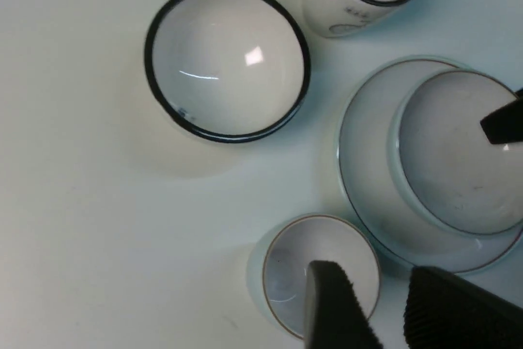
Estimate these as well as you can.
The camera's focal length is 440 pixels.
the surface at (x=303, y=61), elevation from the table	51 mm
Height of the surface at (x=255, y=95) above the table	21 mm
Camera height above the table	313 mm
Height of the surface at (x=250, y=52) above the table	27 mm
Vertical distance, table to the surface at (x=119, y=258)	0 mm
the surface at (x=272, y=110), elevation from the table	32 mm
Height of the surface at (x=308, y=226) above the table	66 mm
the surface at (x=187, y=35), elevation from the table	38 mm
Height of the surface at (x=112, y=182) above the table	0 mm
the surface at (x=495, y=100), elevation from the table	38 mm
